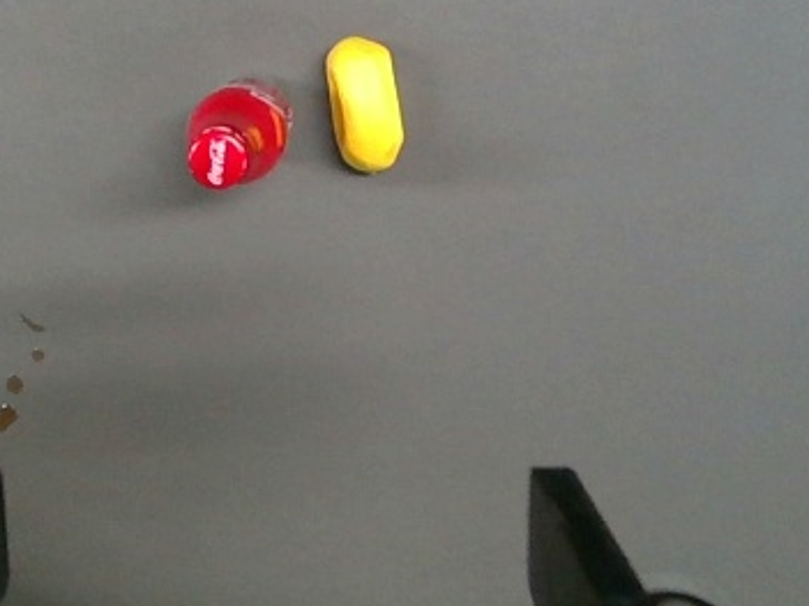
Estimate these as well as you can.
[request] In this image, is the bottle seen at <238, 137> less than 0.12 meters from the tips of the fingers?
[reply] no
